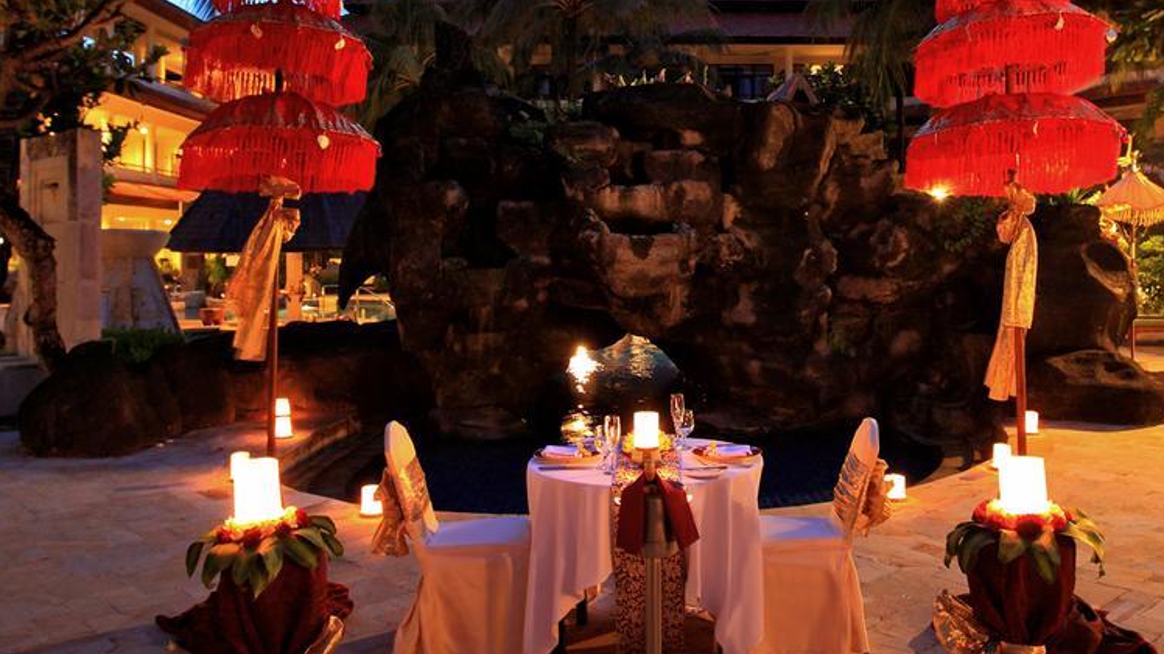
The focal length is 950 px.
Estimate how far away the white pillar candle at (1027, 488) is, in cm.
369.7
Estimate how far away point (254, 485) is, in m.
3.707
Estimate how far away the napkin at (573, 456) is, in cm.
531.2
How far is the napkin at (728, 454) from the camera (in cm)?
530.5
